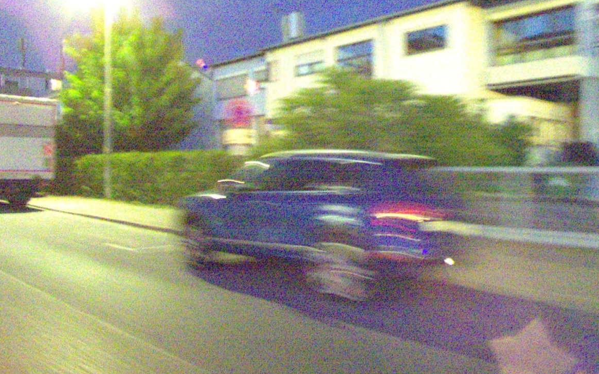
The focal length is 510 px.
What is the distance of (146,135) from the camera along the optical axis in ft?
78.5

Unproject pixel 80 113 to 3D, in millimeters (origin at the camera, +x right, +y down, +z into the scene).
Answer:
(-10173, -3333, 23904)

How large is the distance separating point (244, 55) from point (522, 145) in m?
21.3

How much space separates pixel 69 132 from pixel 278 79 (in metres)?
12.0

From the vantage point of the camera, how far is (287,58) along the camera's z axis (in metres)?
30.3

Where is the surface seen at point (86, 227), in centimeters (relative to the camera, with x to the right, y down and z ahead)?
(-524, 95, 1280)

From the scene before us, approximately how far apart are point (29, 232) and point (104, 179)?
10.7 m

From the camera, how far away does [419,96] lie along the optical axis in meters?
11.4

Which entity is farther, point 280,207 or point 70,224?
point 70,224

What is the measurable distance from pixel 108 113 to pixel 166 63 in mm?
4519

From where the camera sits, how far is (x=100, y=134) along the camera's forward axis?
23289 mm

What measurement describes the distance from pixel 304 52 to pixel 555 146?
1421cm

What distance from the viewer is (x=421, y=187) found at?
5.59 m

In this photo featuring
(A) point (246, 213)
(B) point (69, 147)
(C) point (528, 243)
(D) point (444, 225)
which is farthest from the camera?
(B) point (69, 147)

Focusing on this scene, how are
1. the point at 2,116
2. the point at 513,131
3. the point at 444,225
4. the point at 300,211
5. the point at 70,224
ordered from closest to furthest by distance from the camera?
the point at 444,225
the point at 300,211
the point at 70,224
the point at 2,116
the point at 513,131

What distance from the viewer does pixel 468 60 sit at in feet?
71.6

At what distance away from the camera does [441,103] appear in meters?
11.4

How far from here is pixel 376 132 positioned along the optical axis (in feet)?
35.7

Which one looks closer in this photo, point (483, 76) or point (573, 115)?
point (483, 76)

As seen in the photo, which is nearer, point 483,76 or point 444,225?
point 444,225

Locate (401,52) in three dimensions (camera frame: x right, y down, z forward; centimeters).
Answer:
(490, -628, 2411)

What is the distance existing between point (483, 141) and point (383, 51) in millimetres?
13350

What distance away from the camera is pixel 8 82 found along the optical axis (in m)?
67.7
